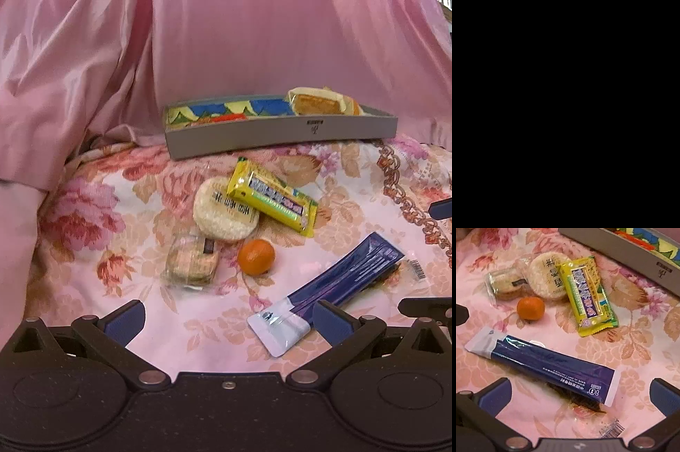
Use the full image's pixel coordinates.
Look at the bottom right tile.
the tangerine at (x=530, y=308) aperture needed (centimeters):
3.6
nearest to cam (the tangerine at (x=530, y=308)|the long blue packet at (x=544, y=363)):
long blue packet
